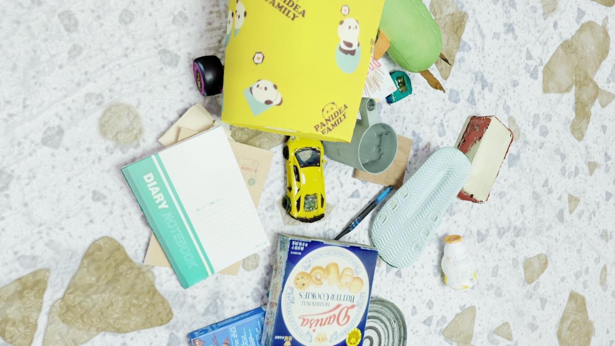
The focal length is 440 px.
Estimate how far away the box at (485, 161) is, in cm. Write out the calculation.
Opposite edges: (495, 116), (459, 198)
Real span ~ 18.0 cm
Span in the image = sqrt((495 - 459)**2 + (198 - 116)**2) = 90 px
Distance from the camera = focal length * real span / span in the image = 440 * 18.0 / 90 = 88.0 cm
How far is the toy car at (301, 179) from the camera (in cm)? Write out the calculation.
Opposite edges: (303, 137), (302, 222)
Real span ~ 14.0 cm
Span in the image = sqrt((303 - 302)**2 + (222 - 137)**2) = 85 px
Distance from the camera = focal length * real span / span in the image = 440 * 14.0 / 85 = 72.5 cm
